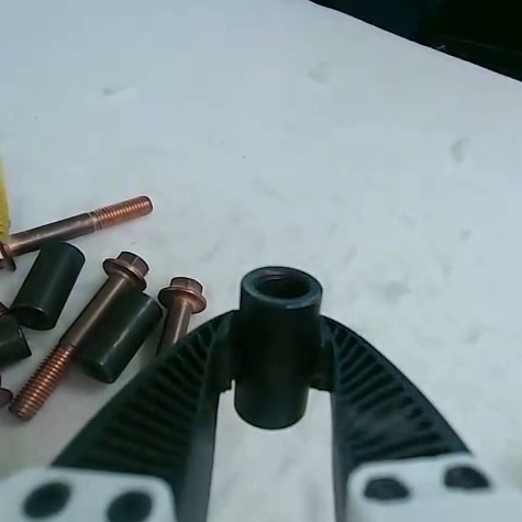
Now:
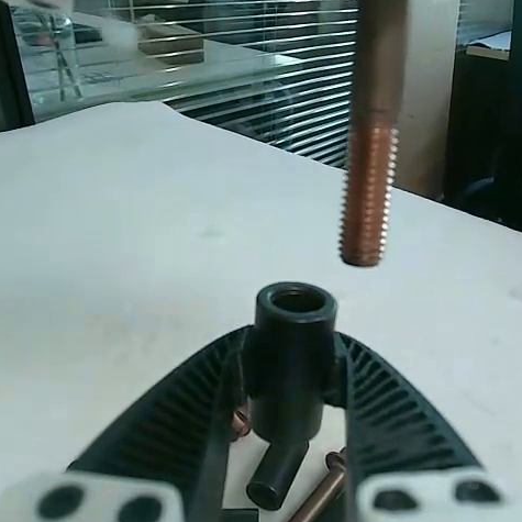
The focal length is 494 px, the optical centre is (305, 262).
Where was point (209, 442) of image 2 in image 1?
on the gripper
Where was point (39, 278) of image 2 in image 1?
out of view
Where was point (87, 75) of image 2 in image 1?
out of view
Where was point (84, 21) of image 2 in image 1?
out of view
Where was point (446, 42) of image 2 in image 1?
out of view
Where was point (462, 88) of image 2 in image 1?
out of view
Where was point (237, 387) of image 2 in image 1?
on the gripper
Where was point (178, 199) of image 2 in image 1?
out of view
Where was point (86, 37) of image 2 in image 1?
out of view
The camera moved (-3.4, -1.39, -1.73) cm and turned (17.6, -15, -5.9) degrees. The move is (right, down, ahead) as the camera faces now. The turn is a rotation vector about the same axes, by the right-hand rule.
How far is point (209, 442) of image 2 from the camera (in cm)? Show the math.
Match in image 1: it moves with the camera, so can't triangulate
Estimated depth ≈ 9.4 cm
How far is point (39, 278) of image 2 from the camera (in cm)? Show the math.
Match in image 1: out of view, so can't triangulate
Estimated depth ≈ 37.5 cm
